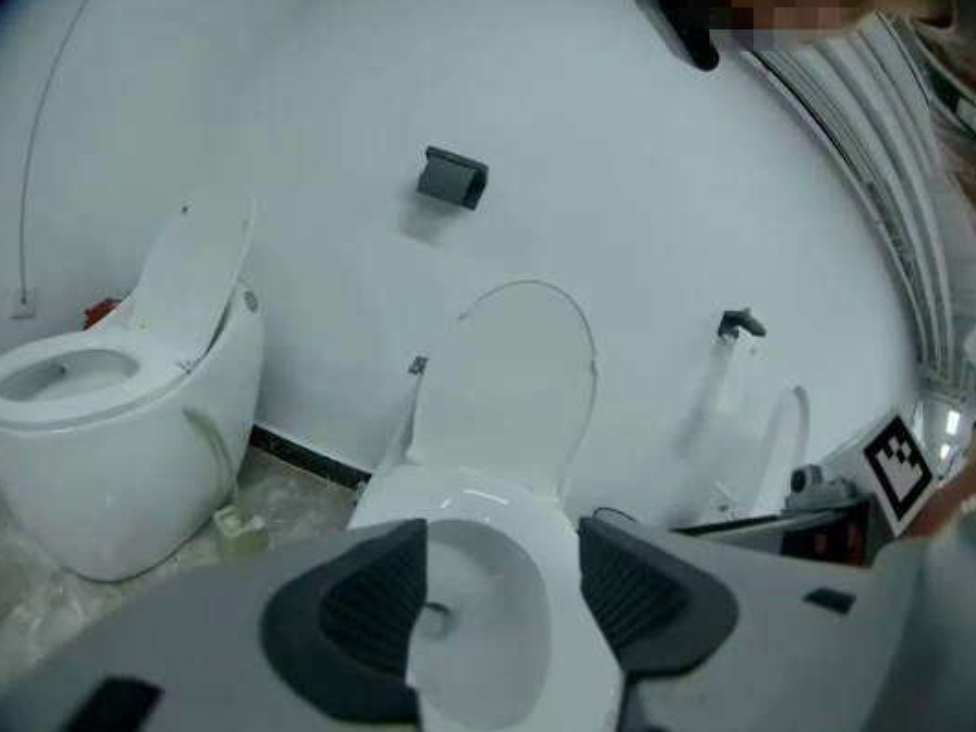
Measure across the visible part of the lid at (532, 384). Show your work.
Real size ≈ 34.1 cm
Endpoints: (428, 360), (592, 399)
Size in the image = √((592 - 428)² + (399 - 360)²) = 169 px
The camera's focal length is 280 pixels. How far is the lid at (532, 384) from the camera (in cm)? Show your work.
Distance from the camera = focal length · real size / size in the image = 280 · 34.1 / 169 = 56.5 cm
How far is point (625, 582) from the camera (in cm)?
6.2
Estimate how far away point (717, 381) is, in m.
0.920
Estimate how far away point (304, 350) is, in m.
0.767
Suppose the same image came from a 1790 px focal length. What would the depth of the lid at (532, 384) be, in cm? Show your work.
Distance from the camera = focal length · real size / size in the image = 1790 · 34.1 / 169 = 361.2 cm
